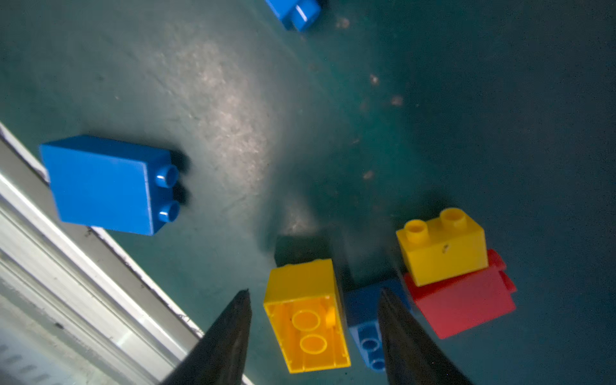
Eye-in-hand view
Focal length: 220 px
Operator: Would a robot be mistaken if it reported that the red lego at pixel x=458, y=302 appears right of the blue brick at pixel x=112, y=179 in the camera image?
Robot: no
Operator: If someone behind the camera can't find the red lego at pixel x=458, y=302, should I say check to the left or right of the blue brick at pixel x=112, y=179?
Robot: right
Operator: Suppose the picture is drawn on a screen starting at its top row. Which shows up first, the blue brick at pixel x=112, y=179 or the red lego at pixel x=458, y=302?
Robot: the blue brick
